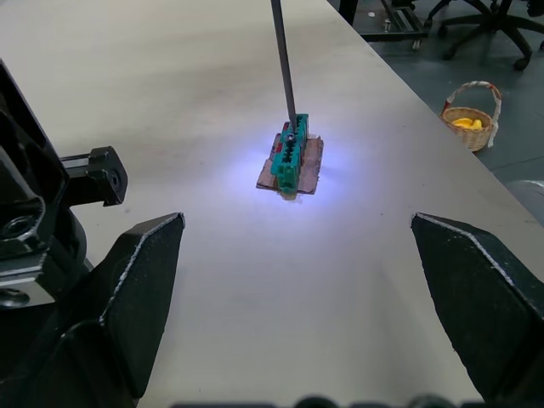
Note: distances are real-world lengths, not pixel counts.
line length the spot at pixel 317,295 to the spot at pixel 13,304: 8.7 centimeters
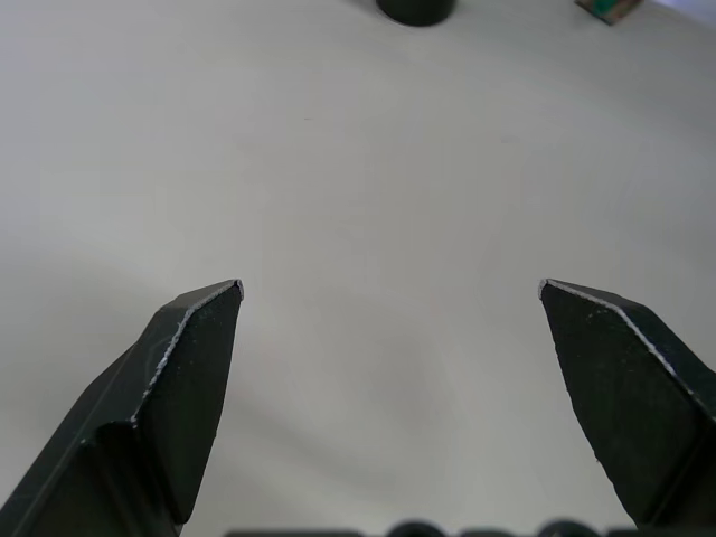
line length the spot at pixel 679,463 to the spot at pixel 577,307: 3.2 centimeters
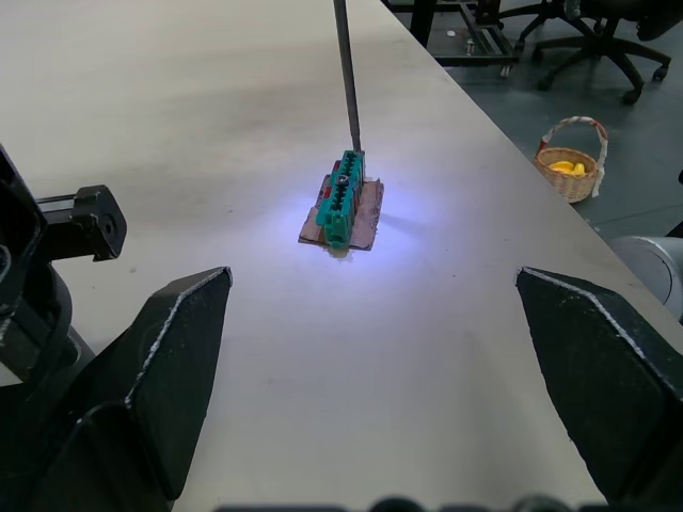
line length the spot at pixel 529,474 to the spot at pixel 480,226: 8.8 centimeters
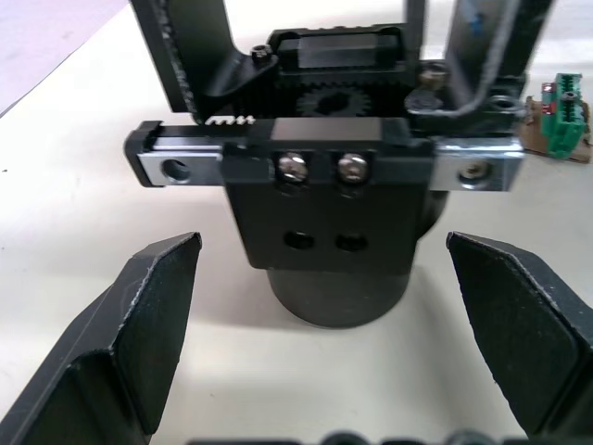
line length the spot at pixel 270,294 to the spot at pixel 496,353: 6.5 centimeters
